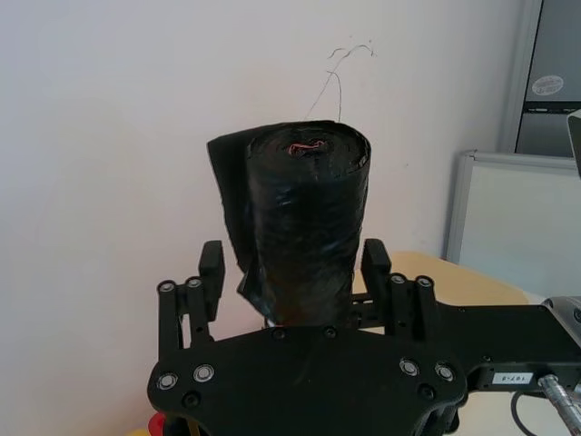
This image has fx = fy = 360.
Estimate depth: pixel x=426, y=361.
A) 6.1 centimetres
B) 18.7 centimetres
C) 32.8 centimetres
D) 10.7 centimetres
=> D
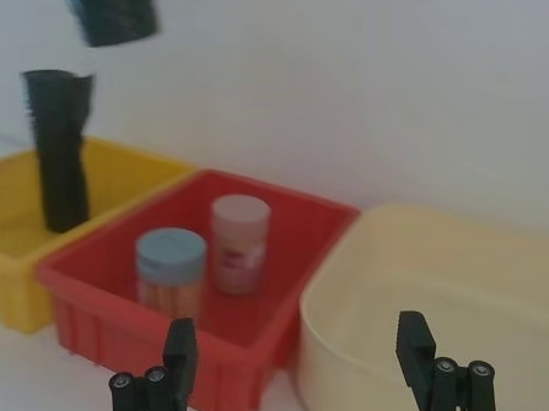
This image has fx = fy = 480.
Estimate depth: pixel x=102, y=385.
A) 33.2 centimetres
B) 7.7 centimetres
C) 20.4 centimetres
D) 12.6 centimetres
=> A
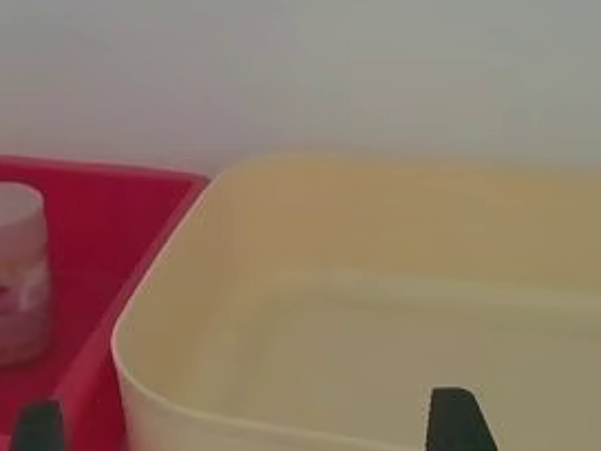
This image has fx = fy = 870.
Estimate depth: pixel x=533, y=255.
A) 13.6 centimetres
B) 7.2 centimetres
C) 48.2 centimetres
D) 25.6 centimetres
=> C
